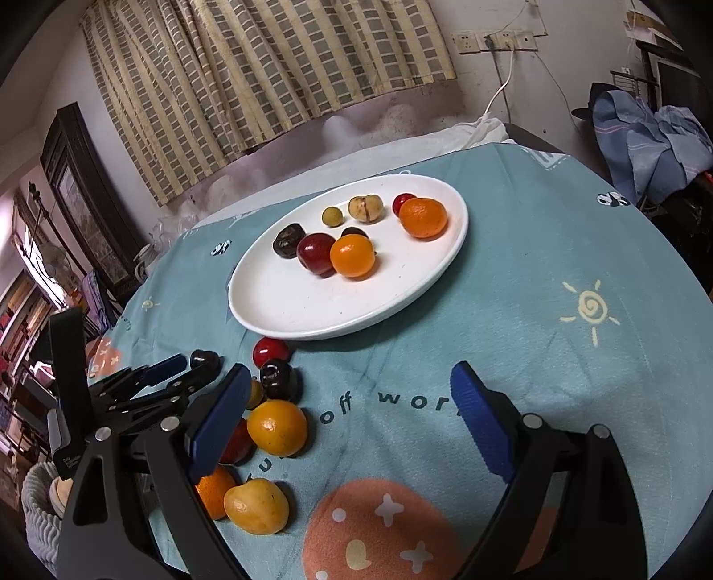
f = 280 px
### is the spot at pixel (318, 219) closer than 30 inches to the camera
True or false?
True

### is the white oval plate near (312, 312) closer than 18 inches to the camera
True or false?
True

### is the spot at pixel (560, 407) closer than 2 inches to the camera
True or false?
False

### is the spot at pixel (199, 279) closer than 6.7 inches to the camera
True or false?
False

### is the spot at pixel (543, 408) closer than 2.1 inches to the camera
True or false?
False

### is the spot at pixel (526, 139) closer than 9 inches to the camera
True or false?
False

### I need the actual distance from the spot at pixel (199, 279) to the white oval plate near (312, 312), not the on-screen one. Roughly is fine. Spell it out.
Eleven inches

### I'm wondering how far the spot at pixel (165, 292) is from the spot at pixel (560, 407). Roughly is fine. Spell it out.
Twenty-three inches

